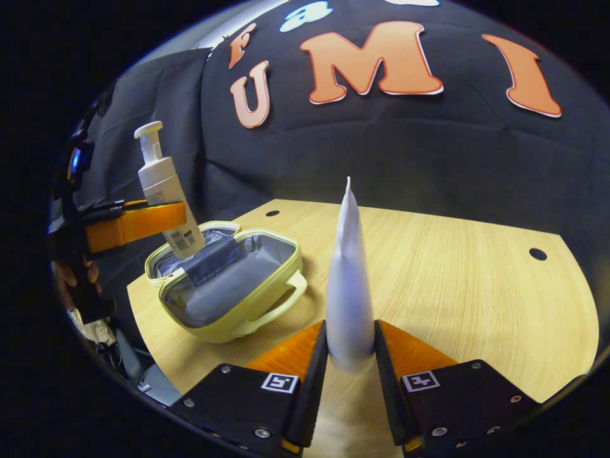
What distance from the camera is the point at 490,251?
0.978 ft

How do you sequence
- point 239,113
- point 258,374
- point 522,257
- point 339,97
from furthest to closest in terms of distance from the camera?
point 239,113 > point 339,97 > point 522,257 > point 258,374

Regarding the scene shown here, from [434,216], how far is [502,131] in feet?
1.101

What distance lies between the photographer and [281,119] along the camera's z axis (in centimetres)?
59.2

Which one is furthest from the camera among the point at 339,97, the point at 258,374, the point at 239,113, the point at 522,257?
the point at 239,113

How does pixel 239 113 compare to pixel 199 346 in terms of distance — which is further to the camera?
pixel 239 113

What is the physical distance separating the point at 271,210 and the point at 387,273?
0.537 m

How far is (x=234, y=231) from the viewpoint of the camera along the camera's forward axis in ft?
1.778

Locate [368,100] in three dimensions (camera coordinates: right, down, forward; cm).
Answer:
(13.4, -36.4, 38.8)

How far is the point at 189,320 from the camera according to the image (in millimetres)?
296

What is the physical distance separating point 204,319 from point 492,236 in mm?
661

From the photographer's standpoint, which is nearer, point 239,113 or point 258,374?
point 258,374

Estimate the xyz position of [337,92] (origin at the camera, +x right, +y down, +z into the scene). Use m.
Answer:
(0.059, -0.413, 0.422)

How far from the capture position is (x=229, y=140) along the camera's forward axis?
0.822 meters

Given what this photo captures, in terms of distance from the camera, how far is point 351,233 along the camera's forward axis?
0.122 meters

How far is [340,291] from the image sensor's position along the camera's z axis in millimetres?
110

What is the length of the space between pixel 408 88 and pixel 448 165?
23.6cm

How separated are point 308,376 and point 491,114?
53.4 centimetres

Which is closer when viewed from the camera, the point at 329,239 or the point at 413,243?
the point at 413,243

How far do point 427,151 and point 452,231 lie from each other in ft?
0.775

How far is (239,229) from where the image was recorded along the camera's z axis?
0.517m

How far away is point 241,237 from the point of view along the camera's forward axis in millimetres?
480

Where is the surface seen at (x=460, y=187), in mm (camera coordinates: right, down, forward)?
(375, -124, 383)
